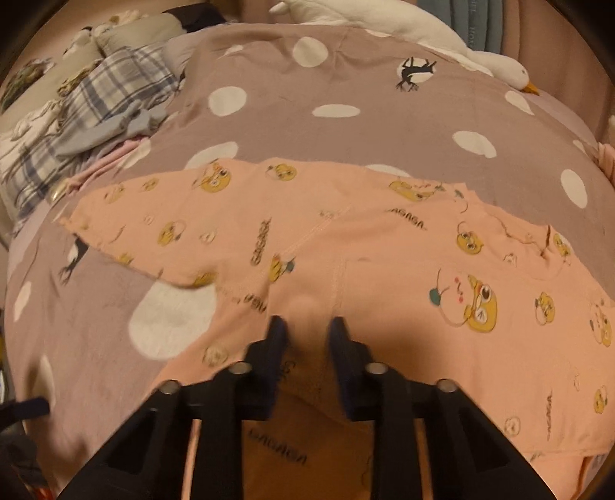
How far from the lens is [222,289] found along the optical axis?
13.3cm

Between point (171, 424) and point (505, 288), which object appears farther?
point (505, 288)

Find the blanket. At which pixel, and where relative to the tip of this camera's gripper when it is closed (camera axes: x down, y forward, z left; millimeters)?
(346, 77), offset (-362, 186, -70)

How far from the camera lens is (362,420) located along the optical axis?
6.5 cm

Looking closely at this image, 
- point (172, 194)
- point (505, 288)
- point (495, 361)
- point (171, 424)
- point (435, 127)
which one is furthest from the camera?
point (435, 127)

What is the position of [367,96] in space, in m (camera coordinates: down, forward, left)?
(-0.265, 0.296, -0.097)

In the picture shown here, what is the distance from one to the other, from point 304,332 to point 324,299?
1.9 cm

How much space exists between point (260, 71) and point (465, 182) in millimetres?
389

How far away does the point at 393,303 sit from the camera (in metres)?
0.105

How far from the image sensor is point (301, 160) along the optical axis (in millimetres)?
212

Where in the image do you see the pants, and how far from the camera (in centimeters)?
(346,246), 12.7 centimeters

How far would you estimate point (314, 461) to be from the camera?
7.6 cm

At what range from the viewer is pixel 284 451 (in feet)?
0.259

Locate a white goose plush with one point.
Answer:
(462,50)

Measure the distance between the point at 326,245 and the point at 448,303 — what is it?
7.3 cm

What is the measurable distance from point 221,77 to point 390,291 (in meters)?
0.463

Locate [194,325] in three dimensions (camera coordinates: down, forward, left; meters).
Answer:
(0.035, 0.122, 0.064)

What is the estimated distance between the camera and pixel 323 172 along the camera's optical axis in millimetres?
183

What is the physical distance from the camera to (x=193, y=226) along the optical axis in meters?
0.164

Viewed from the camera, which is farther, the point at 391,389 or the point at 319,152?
the point at 319,152
